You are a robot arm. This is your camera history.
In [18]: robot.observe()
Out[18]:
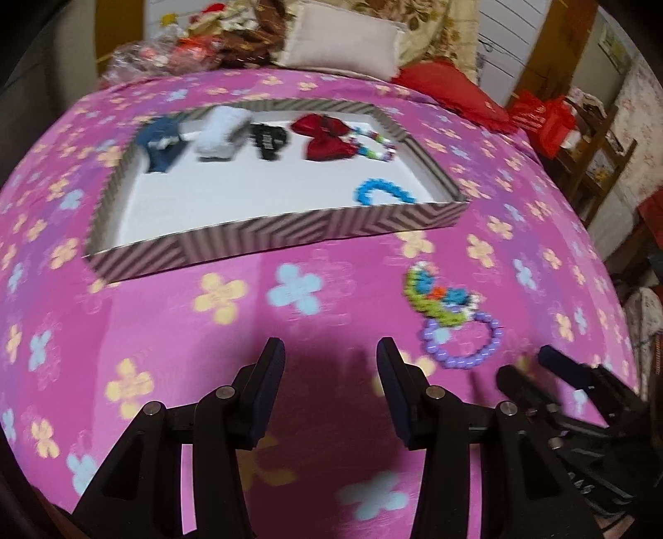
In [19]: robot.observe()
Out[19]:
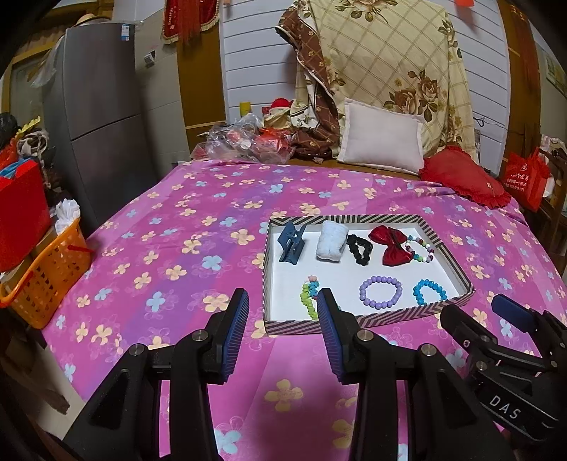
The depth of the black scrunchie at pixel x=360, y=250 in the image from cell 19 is 15.0 inches.
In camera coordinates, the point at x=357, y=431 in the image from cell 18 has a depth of 5.1 inches.
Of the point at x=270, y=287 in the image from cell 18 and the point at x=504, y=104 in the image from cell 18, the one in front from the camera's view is the point at x=270, y=287 in the image from cell 18.
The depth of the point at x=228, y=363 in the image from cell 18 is 5.4 inches.
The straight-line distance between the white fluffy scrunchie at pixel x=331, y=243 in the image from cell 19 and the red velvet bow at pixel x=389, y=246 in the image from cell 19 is 4.6 inches.
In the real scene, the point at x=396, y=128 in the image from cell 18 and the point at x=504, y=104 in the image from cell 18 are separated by 47.3 inches, point to point.
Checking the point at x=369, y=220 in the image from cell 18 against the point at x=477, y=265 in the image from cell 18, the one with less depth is the point at x=369, y=220 in the image from cell 18.
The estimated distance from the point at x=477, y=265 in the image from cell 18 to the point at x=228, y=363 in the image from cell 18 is 9.0 inches.
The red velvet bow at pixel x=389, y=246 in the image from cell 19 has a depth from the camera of 14.3 inches.
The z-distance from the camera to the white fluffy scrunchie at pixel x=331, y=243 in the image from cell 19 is 13.7 inches.
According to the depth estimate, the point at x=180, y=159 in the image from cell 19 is 57.4 inches from the camera.
